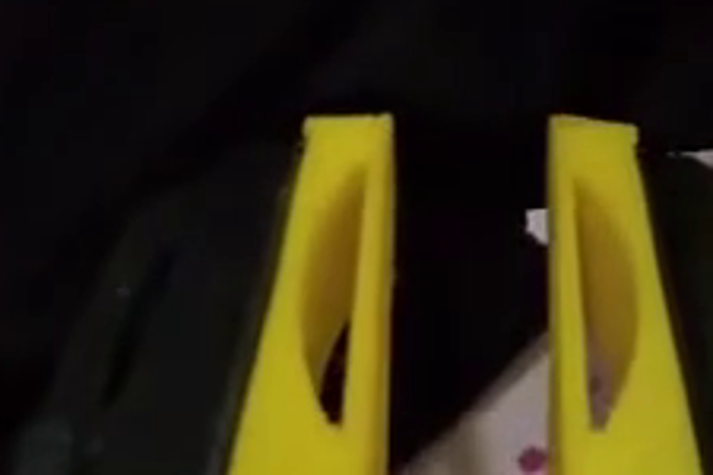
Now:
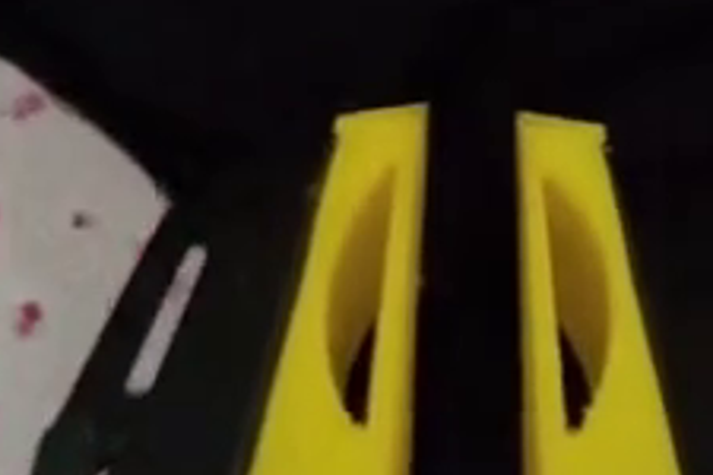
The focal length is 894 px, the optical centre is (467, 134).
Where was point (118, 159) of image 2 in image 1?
out of view
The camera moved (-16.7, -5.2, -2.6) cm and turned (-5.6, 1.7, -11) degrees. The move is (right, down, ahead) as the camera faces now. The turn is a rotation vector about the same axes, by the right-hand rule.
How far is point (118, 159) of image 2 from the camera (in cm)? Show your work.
Same point in image 1: out of view, so can't triangulate
Estimated depth ≈ 19.3 cm
